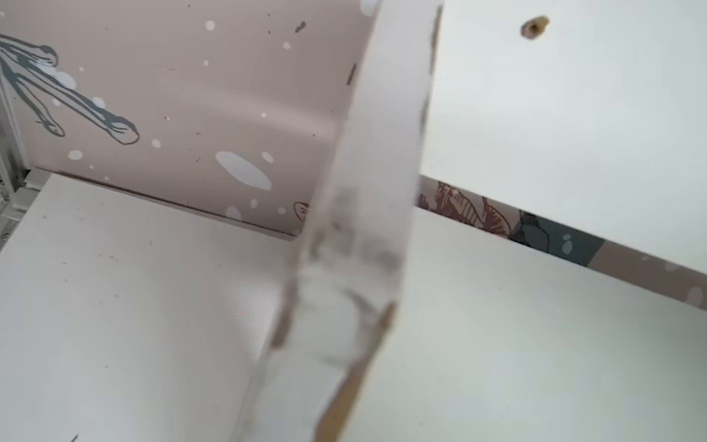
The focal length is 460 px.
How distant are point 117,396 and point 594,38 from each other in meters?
0.375

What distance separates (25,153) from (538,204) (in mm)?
509

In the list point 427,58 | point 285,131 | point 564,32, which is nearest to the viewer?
point 427,58

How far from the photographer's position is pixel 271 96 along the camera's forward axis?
0.412 metres

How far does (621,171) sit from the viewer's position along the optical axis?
18.8 cm

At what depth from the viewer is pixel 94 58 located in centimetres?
37.9

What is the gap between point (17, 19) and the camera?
35.1cm

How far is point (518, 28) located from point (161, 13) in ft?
1.008

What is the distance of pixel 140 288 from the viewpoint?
410mm

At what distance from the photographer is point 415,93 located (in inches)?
3.02

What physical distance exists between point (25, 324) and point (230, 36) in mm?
295

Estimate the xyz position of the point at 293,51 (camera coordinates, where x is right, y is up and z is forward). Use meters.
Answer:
(-0.052, 0.132, 0.383)

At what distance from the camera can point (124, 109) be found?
1.376ft

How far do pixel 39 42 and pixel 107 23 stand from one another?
76 millimetres

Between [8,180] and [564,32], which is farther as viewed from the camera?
[8,180]

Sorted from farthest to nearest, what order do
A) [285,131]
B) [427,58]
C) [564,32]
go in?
[285,131] → [564,32] → [427,58]

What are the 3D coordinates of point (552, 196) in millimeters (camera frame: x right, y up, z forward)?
(71, 9, 198)

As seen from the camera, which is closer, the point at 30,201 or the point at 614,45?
the point at 614,45

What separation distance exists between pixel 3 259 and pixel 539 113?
0.446 meters

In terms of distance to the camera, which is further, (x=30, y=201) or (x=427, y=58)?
(x=30, y=201)

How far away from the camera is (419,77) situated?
0.080 meters

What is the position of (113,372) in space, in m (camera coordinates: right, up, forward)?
(-0.201, -0.121, 0.361)

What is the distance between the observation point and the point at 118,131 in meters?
0.437
